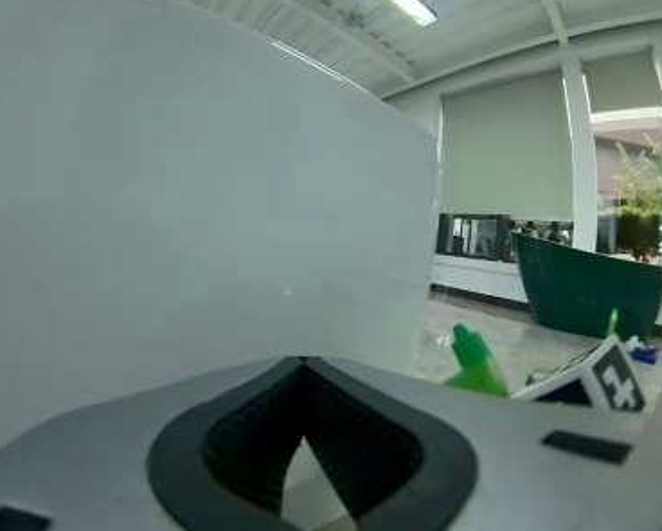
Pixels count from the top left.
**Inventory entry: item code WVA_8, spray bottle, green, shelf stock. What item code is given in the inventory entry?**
The item code is WVA_8.

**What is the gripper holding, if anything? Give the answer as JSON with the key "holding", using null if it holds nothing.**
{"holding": null}

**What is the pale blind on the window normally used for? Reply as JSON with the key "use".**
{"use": "blocking or reducing sunlight and giving privacy"}

**What's the length of the vector from the bottle @ (477, 364) to the surface at (74, 351) (inches)?**
13.4

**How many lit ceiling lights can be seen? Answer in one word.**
One

